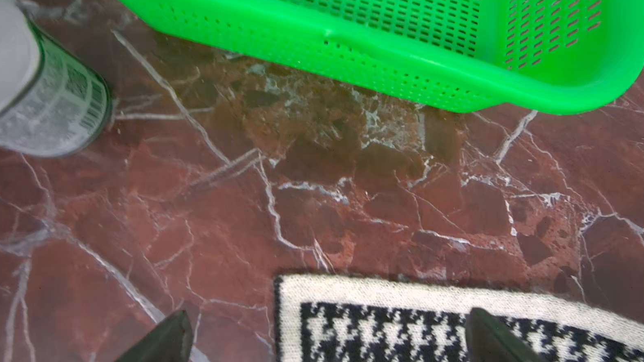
Prompt: If I wanted my jaws lined up with the green basket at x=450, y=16, how far would I slide sideways?
A. right by 114 mm
B. left by 114 mm
Response: A

Prompt: If I wanted my jaws lined up with the tin can, how far would I slide sideways?
A. right by 166 mm
B. left by 166 mm
Response: B

Prompt: From what the wrist cam shows, up or down to be dead-on the green basket?
A. down
B. up
Response: B

Prompt: How far ahead of the fingertips, along the approach axis, is the tin can?
A. 141 mm
B. 87 mm
C. 54 mm
Response: B

Prompt: In the approach direction, what's the distance between the fingertips and the green basket?
A. 223 mm
B. 432 mm
Response: A

